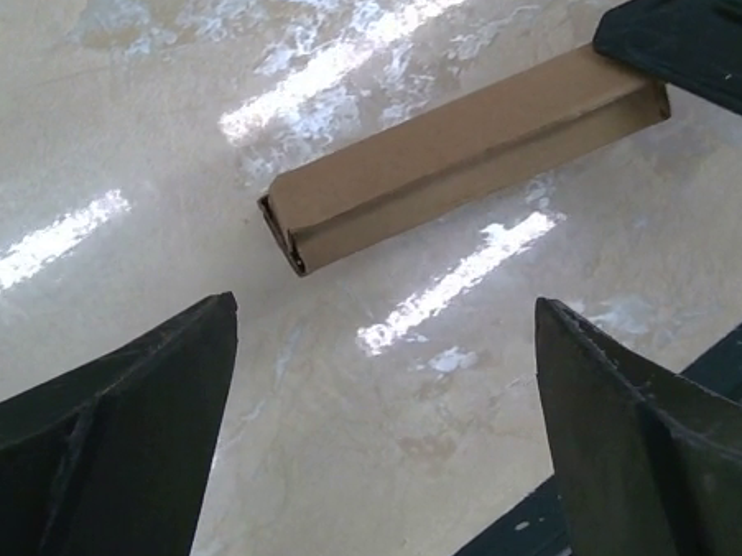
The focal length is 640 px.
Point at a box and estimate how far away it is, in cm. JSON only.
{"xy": [530, 124], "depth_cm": 18.6}
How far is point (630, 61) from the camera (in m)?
0.188
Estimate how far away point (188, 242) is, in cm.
25.8
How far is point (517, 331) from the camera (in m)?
0.286
